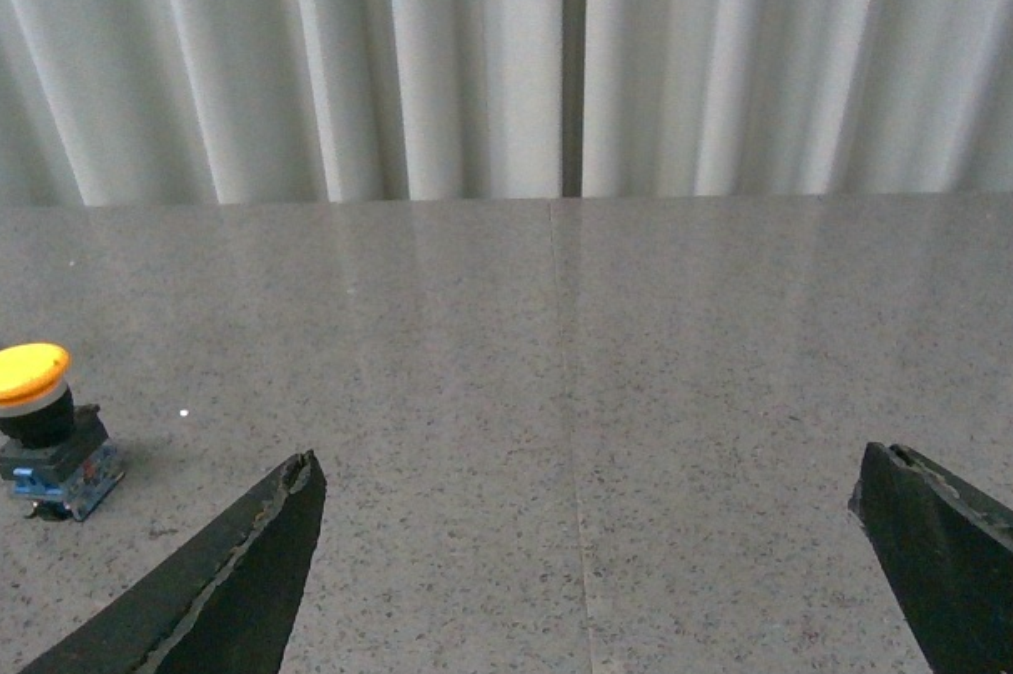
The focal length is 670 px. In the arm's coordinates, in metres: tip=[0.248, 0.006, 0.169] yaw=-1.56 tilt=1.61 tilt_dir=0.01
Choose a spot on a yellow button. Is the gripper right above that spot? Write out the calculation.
Yellow button: pixel (37, 434)
Going straight down, the gripper lands: below the image
Offset right in the image ≈ -0.211 m
Offset up in the image ≈ 0.142 m
Image right, in the arm's axes = (cos(yaw), sin(yaw)) = (cos(-1.56), sin(-1.56)) = (0.011, -1.000)
Image up, in the arm's axes = (-sin(yaw), cos(yaw)) = (1.000, 0.011)
Move = offset right · image right + offset up · image up = -0.211 · (0.011, -1.000) + 0.142 · (1.000, 0.011) = (0.140, 0.213) m
Goal = tip + move = (0.248, 0.006) + (0.140, 0.213) = (0.388, 0.219) m
Distance to move = √(0.140² + 0.213²) = 0.255 m
Lined up (within 0.02 m)? 0.255 ≥ 0.02, so no
